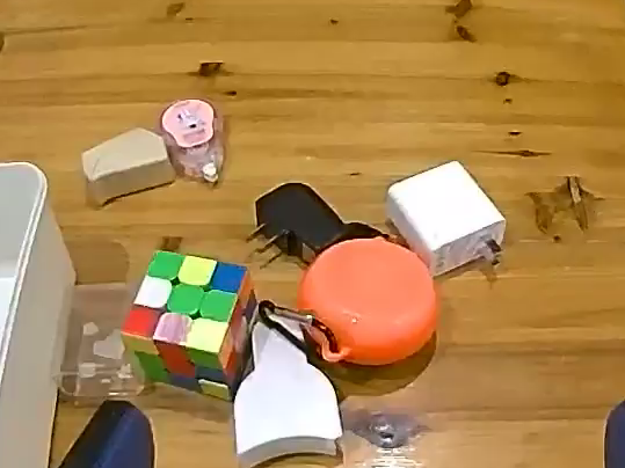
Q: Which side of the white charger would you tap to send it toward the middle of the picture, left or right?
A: right
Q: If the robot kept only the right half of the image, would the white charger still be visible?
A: yes
